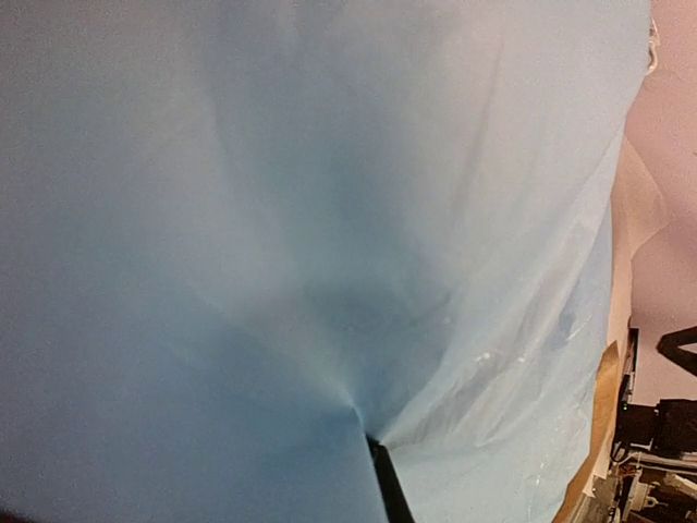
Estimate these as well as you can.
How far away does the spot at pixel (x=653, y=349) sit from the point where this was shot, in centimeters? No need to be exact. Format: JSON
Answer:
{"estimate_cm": 58}
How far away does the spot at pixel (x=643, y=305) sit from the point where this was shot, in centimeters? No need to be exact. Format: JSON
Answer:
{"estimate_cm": 57}
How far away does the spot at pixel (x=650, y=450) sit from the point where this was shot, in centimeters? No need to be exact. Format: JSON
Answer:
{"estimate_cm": 39}
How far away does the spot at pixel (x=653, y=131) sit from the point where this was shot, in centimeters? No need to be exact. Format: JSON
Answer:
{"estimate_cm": 46}
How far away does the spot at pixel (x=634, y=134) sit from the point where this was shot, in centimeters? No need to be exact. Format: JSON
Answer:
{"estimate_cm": 49}
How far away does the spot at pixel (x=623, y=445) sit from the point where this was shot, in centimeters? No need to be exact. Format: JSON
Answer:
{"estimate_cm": 42}
